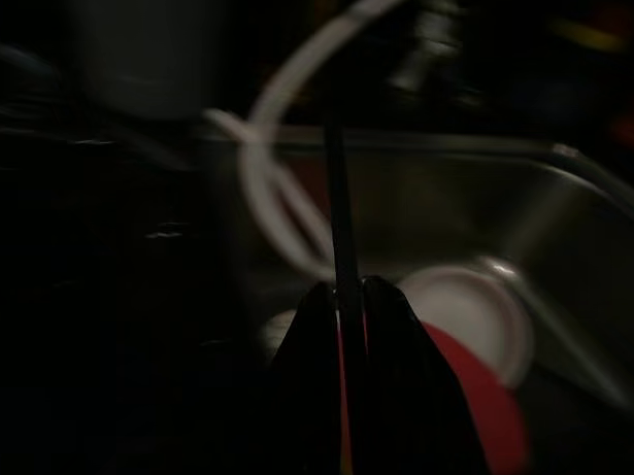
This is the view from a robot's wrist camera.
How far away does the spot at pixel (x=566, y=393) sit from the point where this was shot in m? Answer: approx. 0.504 m
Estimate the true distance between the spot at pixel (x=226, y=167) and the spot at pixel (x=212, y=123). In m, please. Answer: approx. 0.040 m
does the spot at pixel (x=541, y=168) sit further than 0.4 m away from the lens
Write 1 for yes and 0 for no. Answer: 1
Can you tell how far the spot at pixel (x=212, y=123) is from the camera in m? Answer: approx. 0.368 m
